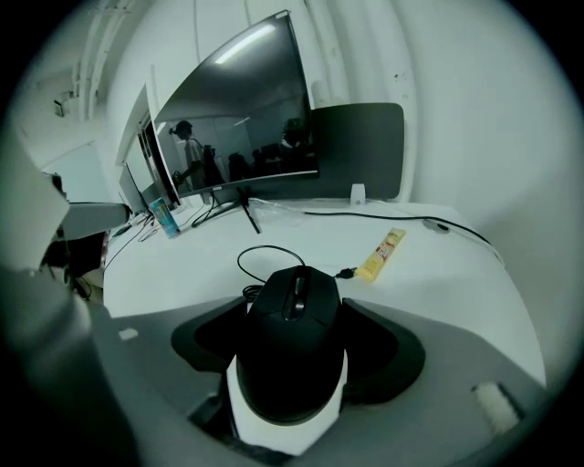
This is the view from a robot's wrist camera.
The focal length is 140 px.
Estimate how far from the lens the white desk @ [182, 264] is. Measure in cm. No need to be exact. About 27 cm
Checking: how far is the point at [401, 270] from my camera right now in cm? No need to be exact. About 17 cm
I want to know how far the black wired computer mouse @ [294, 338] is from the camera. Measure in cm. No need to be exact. About 7 cm
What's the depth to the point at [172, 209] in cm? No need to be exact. About 69 cm
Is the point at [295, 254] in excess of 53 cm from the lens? No
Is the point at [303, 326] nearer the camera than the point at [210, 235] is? Yes
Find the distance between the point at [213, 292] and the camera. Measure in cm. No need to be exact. About 20 cm
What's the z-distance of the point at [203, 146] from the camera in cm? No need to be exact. About 31 cm
